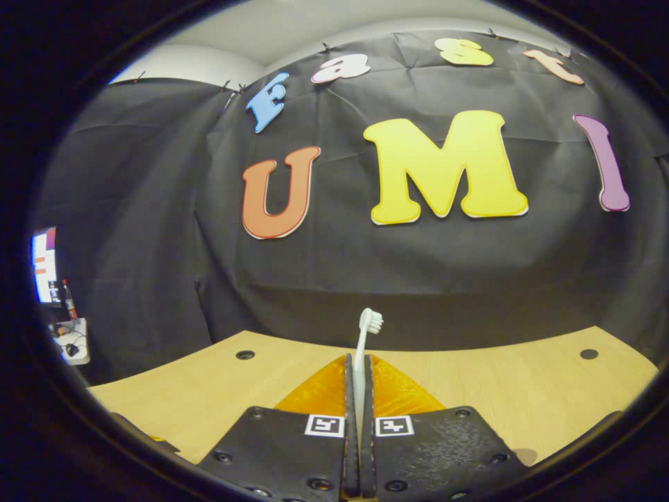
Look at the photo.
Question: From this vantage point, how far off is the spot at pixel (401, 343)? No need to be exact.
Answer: 0.49 metres.

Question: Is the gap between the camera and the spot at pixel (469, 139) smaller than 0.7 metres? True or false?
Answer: True.

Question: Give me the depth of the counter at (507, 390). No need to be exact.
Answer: 0.23 metres.

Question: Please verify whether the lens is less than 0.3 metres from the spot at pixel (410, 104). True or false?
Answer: False.

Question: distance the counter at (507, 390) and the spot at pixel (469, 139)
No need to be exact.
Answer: 0.61 metres.

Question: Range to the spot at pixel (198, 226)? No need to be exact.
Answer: 0.82 metres.

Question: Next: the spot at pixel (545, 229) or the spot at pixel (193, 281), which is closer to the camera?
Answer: The spot at pixel (545, 229).

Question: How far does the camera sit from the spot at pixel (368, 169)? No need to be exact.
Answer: 0.52 metres.

